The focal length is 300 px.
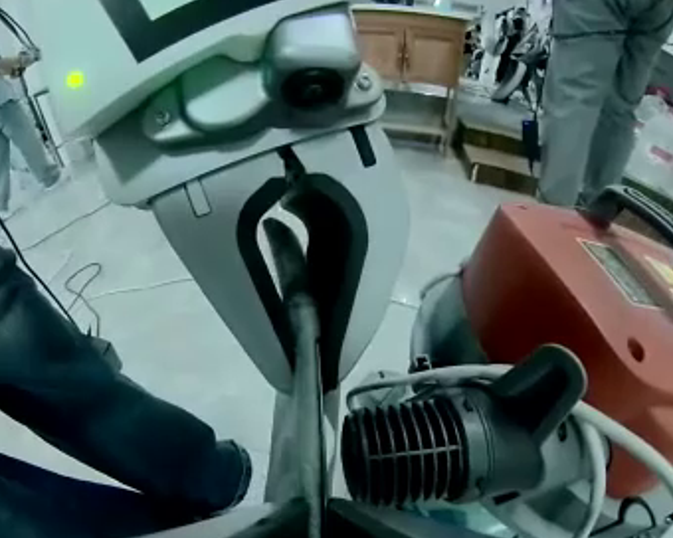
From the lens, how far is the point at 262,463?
1.476 ft

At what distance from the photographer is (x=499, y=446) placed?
108 mm

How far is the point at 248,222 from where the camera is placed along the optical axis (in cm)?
12.0

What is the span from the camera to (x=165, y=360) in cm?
62.0

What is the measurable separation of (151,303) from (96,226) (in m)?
0.767

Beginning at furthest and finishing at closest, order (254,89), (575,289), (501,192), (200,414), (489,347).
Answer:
1. (501,192)
2. (200,414)
3. (489,347)
4. (575,289)
5. (254,89)

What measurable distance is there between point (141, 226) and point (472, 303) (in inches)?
51.00

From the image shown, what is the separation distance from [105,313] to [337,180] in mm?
939

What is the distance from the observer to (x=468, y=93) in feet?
8.003

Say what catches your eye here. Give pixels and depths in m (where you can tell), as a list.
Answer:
- red vac (610, 323)
- ribbed port (442, 438): 0.113 m

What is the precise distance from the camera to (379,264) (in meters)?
0.127

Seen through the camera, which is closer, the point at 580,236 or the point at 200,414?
the point at 580,236

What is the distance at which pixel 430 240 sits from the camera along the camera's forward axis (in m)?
1.039

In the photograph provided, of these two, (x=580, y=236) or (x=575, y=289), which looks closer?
(x=575, y=289)

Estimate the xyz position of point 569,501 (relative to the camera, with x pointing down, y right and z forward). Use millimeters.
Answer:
(121, 139, 112)

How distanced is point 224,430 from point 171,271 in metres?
0.571

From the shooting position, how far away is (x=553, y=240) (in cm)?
16.3

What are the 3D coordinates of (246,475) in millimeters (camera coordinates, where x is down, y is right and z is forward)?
(317, -143, 377)
